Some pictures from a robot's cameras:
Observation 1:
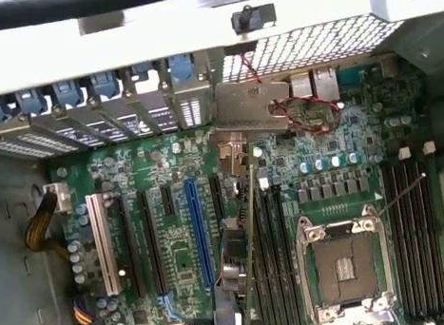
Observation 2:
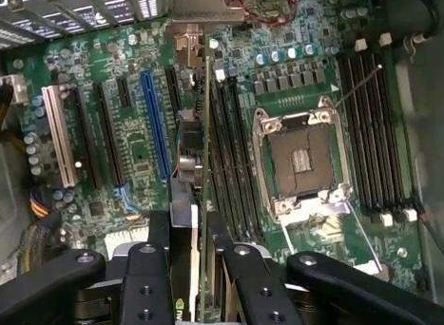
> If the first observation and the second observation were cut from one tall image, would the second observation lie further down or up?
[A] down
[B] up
[A] down
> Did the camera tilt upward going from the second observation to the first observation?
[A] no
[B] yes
[B] yes
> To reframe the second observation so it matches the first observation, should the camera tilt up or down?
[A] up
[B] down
[A] up
